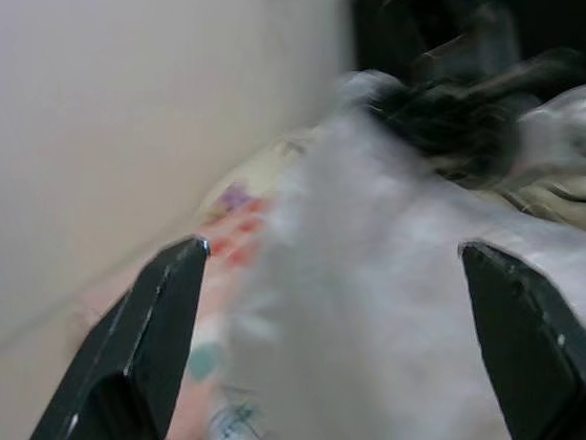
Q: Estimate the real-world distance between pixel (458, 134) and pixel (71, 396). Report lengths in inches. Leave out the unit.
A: 10.6
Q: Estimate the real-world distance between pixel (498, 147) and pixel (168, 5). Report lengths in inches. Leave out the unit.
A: 30.2
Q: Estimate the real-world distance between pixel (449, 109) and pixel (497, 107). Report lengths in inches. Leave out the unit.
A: 1.2
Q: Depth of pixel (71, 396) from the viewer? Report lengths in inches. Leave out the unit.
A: 2.5
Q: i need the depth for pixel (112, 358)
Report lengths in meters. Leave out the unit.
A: 0.067
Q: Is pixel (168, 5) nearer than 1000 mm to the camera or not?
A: yes
